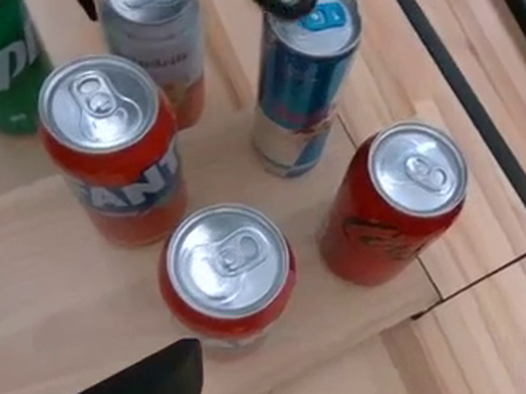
If you cropped rows off the top of the photo one at a time, which of the blue can at (308, 45) or the red can at (401, 193) would disappear first?
Answer:
the blue can
Sweeping your eyes across this photo in one direction, from which side, right or left, should you start so that the silver-topped can at (226, 261) is seen before the red can at (401, 193)?
Answer:
left
If the gripper were directly over the blue can at (308, 45) but should be over the red can at (401, 193), which way should it shift to correct the error, right or left?
Answer:
right
